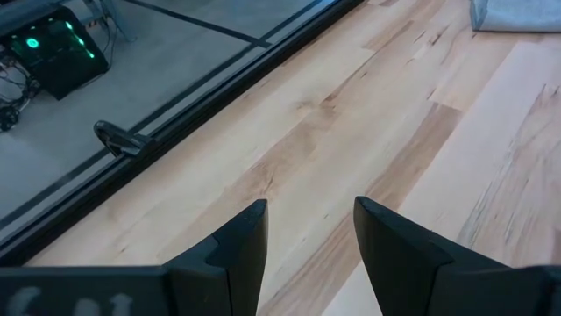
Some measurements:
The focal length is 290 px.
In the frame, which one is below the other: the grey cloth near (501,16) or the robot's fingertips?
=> The robot's fingertips.
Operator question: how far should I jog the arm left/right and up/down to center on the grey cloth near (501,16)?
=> 10.2 inches to the right / 4.1 inches up.
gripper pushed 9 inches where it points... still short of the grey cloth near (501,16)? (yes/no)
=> Yes.
